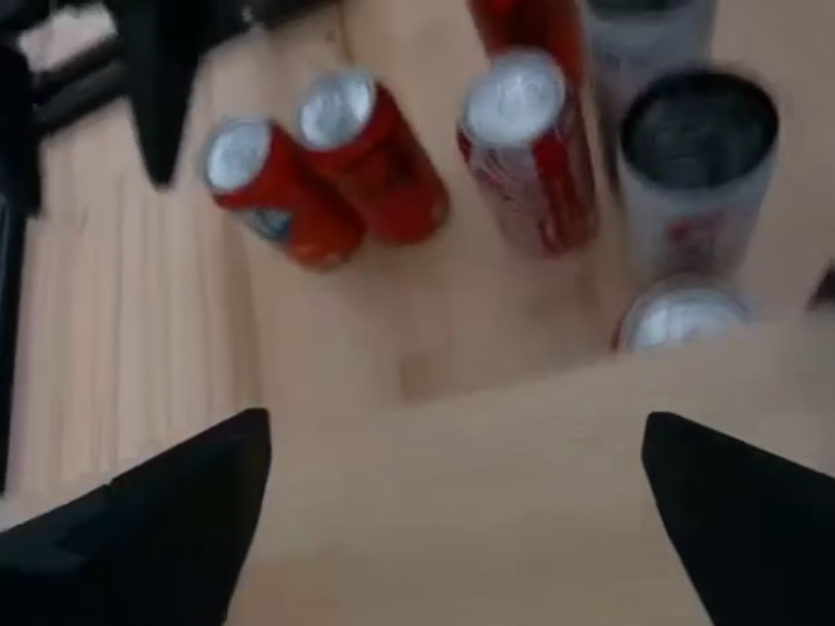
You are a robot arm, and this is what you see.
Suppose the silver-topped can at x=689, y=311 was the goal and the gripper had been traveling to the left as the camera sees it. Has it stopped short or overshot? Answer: Overshot
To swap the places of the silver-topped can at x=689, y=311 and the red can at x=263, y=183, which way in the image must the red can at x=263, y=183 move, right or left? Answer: Right
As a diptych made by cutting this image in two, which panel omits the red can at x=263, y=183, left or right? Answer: Right
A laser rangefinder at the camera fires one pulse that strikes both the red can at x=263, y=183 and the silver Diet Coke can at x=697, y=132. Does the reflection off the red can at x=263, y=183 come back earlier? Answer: No
